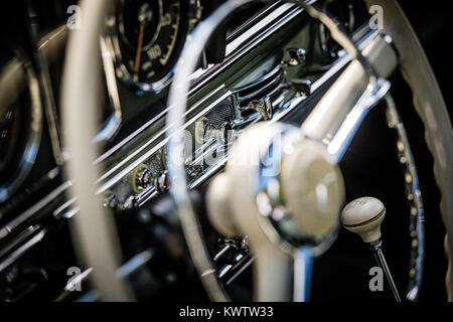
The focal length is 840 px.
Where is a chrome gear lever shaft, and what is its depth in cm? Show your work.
Pixel: (369, 229)
Opposite edges: (356, 199), (399, 301)
Apparent span = √((399 - 356)² + (301 - 199)²) = 111 px
True span ≈ 12.0 cm
Depth = focal length × true span / apparent span = 840 × 12.0 / 111 = 90.8 cm
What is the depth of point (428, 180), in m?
1.20
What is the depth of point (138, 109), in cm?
81.7
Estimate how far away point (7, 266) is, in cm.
75.1
